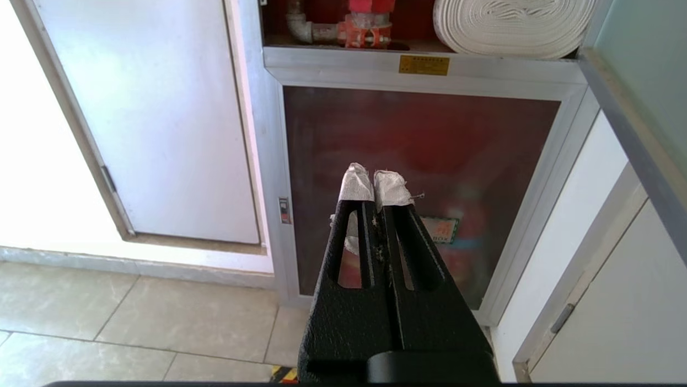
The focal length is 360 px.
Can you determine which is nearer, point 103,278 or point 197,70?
point 197,70

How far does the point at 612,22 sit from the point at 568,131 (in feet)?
0.703

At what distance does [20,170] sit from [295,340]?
3.703 ft

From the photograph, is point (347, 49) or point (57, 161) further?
point (57, 161)

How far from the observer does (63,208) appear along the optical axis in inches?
51.45

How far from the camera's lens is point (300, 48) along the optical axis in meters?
0.683

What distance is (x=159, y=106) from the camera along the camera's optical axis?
103.9 cm

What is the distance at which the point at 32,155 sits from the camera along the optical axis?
117.3cm

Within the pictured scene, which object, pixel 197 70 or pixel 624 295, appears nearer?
pixel 624 295

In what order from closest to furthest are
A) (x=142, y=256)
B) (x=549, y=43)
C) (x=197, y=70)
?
(x=549, y=43) → (x=197, y=70) → (x=142, y=256)

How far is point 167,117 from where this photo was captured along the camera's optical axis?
105.8 centimetres

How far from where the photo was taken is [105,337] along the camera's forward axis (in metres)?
1.251

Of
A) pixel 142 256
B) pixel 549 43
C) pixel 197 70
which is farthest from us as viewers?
pixel 142 256

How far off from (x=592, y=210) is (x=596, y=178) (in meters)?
0.064

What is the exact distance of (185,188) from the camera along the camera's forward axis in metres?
1.216

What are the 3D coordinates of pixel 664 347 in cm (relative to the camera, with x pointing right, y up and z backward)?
(51.5, -24.7, -56.6)

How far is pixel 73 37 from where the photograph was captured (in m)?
0.944

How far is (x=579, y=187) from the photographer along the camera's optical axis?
0.747m

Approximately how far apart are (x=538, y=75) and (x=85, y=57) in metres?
1.138

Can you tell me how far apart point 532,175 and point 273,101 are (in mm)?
591

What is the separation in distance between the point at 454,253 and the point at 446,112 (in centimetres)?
41.1

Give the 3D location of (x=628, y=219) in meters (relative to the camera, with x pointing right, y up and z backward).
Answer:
(0.525, -0.049, -0.649)

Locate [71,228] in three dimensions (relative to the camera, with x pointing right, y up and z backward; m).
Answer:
(-1.064, -0.138, -1.370)
